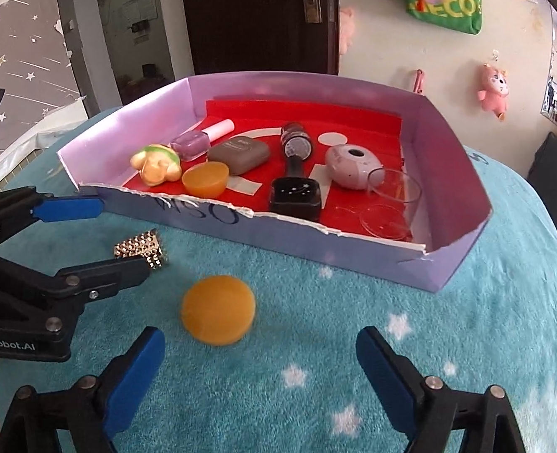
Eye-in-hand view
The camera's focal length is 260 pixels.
Let me know whether the orange puck near (218,310) is farther from the camera than 200 millimeters. (yes/no)
Answer: no
Next: the blanket near (468,344) or pixel (458,168), which is closer to the camera?
Answer: blanket near (468,344)
Compute the depth of pixel (157,49) in camera coordinates. Measure in millimetres.
Answer: 2515
